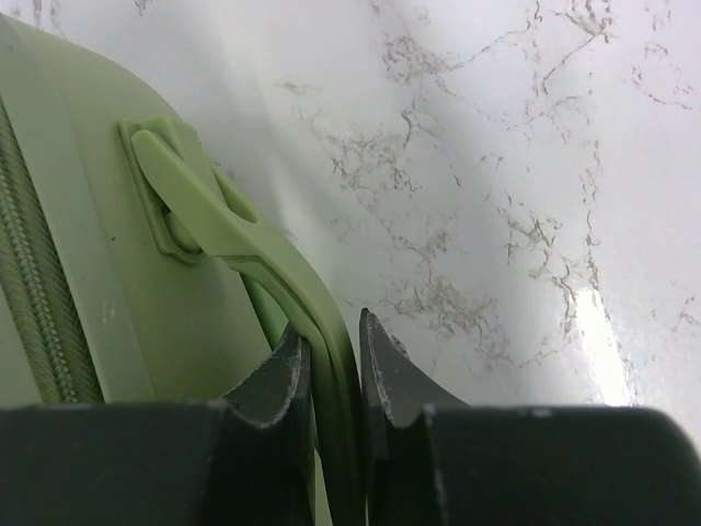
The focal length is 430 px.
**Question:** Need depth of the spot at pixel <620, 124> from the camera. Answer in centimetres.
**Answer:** Approx. 14.7 centimetres

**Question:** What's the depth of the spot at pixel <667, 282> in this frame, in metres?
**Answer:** Approx. 0.145 metres

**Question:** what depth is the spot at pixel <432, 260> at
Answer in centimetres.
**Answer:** Approx. 17.7 centimetres

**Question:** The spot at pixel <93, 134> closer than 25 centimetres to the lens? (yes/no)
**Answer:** Yes

